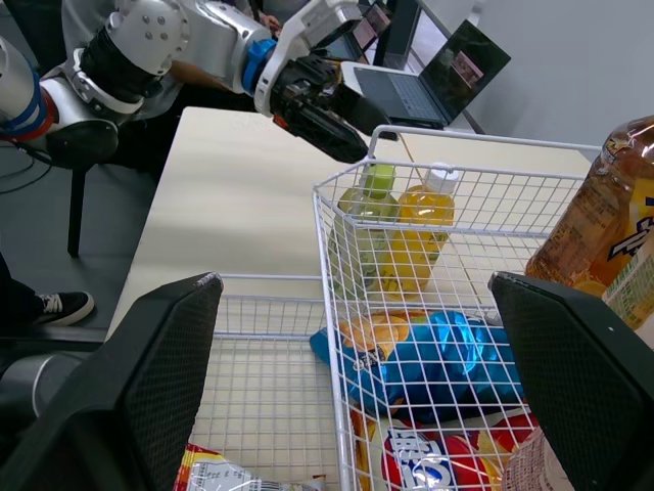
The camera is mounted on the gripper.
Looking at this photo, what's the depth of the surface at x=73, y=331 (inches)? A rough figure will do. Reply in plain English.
42 inches, roughly.
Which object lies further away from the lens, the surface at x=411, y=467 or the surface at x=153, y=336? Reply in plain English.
It would be the surface at x=411, y=467.
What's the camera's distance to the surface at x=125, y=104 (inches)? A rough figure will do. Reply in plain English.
15 inches, roughly.
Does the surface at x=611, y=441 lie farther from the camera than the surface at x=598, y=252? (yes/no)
No
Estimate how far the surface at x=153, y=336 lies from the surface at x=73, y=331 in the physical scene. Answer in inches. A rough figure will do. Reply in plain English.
My estimate is 48 inches.
